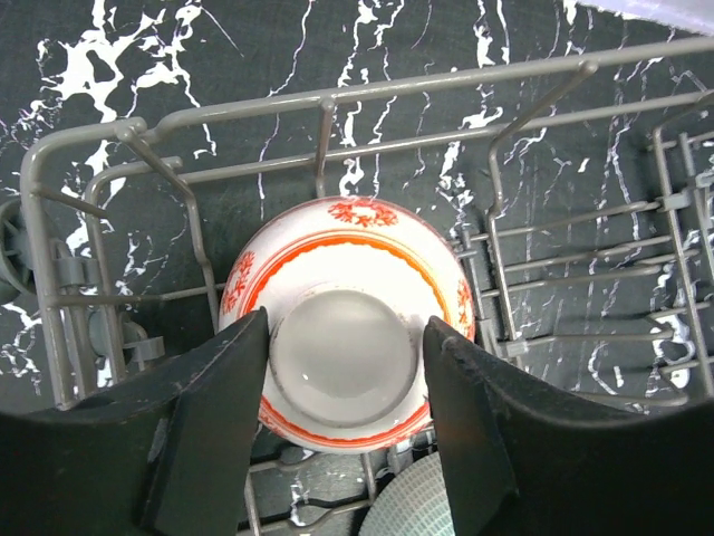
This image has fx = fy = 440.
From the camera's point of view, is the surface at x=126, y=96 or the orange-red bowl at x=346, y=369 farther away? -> The surface at x=126, y=96.
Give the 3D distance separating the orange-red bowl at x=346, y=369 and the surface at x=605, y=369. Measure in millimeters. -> 167mm.
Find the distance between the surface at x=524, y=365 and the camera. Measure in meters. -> 0.22m.
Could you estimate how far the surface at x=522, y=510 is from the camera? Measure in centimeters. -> 7cm.
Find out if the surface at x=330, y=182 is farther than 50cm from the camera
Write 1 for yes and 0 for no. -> 0
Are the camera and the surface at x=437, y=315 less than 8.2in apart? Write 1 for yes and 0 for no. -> 1
